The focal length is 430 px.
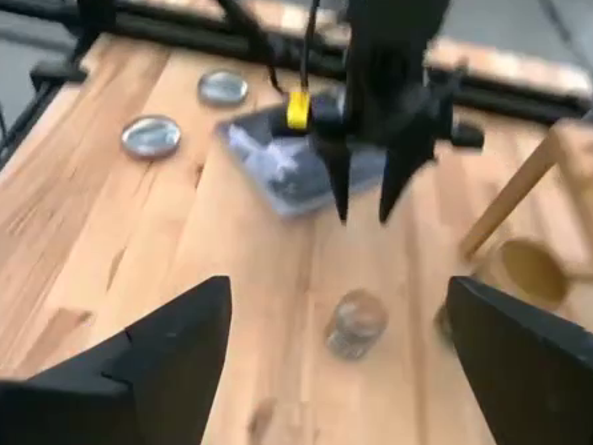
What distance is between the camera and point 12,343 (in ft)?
1.070

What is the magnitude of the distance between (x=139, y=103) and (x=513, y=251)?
0.425 metres

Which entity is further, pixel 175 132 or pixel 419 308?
pixel 175 132

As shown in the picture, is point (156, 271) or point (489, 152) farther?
point (489, 152)

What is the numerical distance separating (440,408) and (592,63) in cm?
268.0

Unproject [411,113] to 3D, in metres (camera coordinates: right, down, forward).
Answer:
(0.081, -0.077, 0.306)

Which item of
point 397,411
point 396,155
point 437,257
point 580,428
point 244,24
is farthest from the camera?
point 244,24

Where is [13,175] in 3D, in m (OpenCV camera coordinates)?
(-0.272, -0.046, 0.420)

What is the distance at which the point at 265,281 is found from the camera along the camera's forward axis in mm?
395

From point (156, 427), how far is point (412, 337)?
35.4 cm

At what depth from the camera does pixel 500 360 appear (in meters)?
0.083

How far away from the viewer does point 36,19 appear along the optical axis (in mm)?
579

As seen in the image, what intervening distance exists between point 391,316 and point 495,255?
0.117 m

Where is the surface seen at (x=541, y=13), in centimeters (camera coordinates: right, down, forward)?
(149.9, -127.5, 262.2)

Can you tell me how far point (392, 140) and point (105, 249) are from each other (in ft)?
0.877

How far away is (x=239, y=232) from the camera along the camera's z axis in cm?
42.3

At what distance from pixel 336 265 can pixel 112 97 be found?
0.327 metres

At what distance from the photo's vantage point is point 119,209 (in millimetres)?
416

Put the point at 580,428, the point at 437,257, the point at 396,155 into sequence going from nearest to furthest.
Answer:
the point at 580,428 < the point at 396,155 < the point at 437,257

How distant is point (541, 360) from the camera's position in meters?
0.071

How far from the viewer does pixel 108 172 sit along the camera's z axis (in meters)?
0.441

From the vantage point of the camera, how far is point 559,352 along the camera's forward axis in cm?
6.8

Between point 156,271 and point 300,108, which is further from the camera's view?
point 156,271
